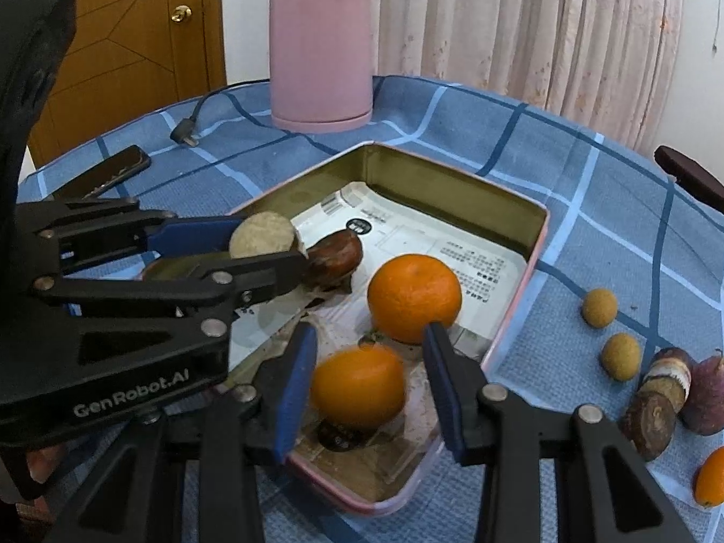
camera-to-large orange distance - 147 mm
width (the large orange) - 46 mm
